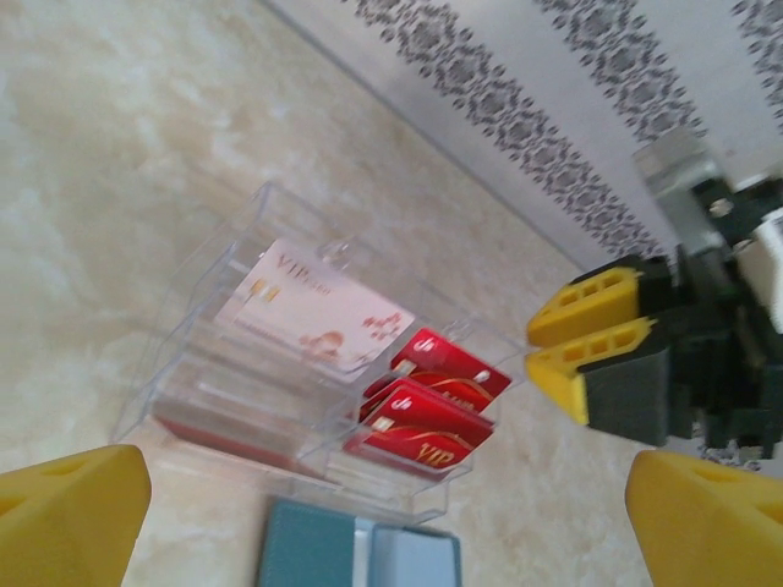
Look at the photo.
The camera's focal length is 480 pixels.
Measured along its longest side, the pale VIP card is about 3.2 in.
